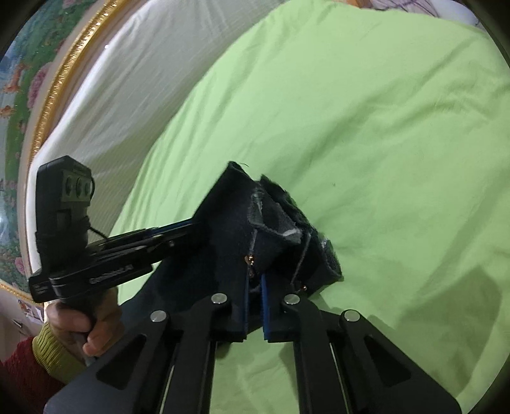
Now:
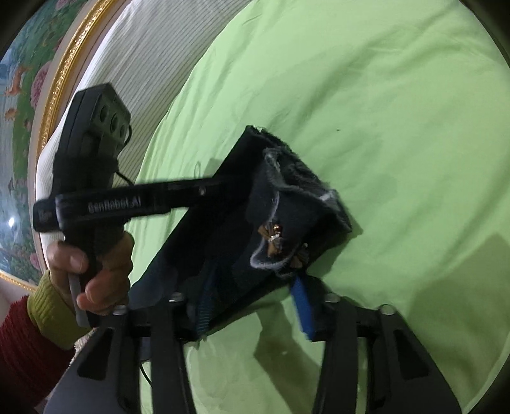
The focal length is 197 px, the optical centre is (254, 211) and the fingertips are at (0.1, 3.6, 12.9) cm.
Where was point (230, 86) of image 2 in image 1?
[230, 118]
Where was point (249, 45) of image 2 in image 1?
[250, 75]
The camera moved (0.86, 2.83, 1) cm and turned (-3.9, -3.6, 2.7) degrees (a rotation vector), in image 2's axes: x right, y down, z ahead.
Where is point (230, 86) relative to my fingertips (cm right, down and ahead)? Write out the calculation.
In image 1: (230, 118)
Lens distortion: too large to triangulate
Depth by eye ≈ 19.6 cm
Right of the camera ≈ -2.9 cm
Down from the camera ≈ -14.7 cm
From the fingertips = (right, down, depth) - fingertips = (-2.9, -14.7, 19.6) - (0.1, 3.6, 12.9) = (-3.0, -18.3, 6.7) cm
Would the fingertips close on that exact spot? no
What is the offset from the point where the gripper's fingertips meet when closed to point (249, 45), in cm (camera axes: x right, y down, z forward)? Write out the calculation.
In image 1: (250, 75)
Lens distortion: too large to triangulate
Depth by eye ≈ 19.3 cm
Right of the camera ≈ -0.8 cm
Down from the camera ≈ -22.2 cm
From the fingertips = (right, down, depth) - fingertips = (-0.8, -22.2, 19.3) - (0.1, 3.6, 12.9) = (-0.9, -25.8, 6.4) cm
Would the fingertips close on that exact spot? no
